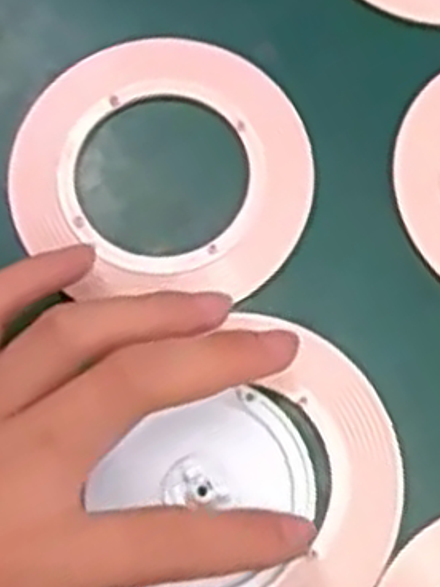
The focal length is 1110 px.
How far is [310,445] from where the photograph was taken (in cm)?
35.8

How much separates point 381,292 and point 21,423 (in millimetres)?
128

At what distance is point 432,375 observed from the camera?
0.364m

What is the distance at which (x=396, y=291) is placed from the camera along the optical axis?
37.2cm

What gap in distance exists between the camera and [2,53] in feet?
1.310

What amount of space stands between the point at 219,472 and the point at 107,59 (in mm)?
150

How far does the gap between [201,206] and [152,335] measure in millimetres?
72

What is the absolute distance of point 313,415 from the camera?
360 millimetres

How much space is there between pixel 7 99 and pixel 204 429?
0.137 metres

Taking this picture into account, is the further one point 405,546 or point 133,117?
point 133,117

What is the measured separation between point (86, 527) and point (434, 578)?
11.2 centimetres

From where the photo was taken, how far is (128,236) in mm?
378

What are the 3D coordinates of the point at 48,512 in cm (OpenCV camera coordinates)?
(-4.5, 5.7, 30.3)

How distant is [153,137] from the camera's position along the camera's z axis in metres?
0.389

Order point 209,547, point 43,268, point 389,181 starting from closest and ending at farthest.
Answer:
point 209,547, point 43,268, point 389,181

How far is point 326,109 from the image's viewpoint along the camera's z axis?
391mm

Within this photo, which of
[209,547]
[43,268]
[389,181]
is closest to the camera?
[209,547]

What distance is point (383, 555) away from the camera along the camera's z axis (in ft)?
1.144

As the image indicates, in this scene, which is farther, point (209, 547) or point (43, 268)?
point (43, 268)

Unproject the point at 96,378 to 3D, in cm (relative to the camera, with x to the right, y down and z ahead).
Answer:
(-3.4, 2.3, 31.5)

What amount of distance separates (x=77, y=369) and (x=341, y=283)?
0.100 metres

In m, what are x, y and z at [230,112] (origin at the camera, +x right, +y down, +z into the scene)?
(0.004, -0.064, 0.388)

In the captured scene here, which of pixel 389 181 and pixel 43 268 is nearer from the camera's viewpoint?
pixel 43 268
